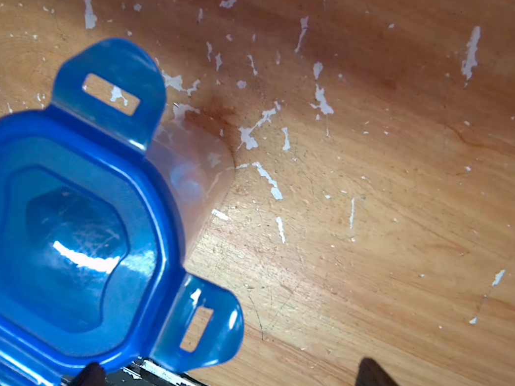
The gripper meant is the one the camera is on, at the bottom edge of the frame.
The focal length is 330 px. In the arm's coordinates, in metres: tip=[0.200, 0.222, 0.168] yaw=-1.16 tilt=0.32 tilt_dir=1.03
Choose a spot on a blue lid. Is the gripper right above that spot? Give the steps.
Blue lid: pixel (53, 210)
Spot straight below the gripper: (243, 346)
Error right in the image ≈ -0.060 m
Error up in the image ≈ 0.041 m
Image right, in the arm's axes = (cos(yaw), sin(yaw)) = (cos(-1.16), sin(-1.16)) = (0.399, -0.917)
Image up, in the arm's axes = (-sin(yaw), cos(yaw)) = (0.917, 0.399)
Move = error right · image right + error up · image up = -0.060 · (0.399, -0.917) + 0.041 · (0.917, 0.399) = (0.014, 0.071) m
New position = tip + move = (0.200, 0.222) + (0.014, 0.071) = (0.214, 0.293) m
Distance to move = √(0.014² + 0.071²) = 0.072 m
Lined up (within 0.02 m)? 0.072 ≥ 0.02, so no
